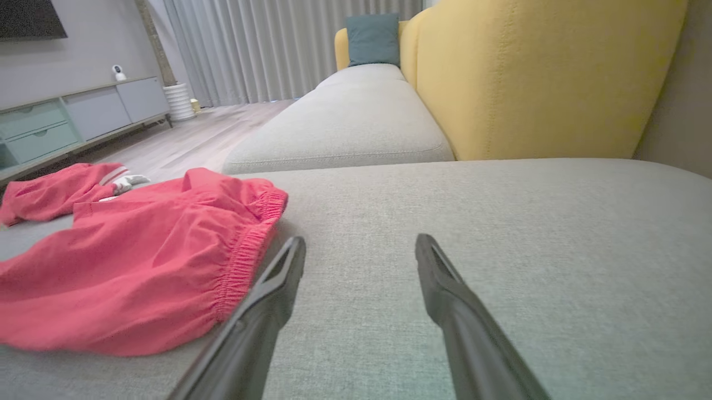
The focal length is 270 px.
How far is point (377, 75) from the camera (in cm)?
161.0
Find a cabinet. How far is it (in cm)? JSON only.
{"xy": [66, 117], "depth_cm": 181.0}
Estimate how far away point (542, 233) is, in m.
0.24
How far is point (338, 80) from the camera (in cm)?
154.9
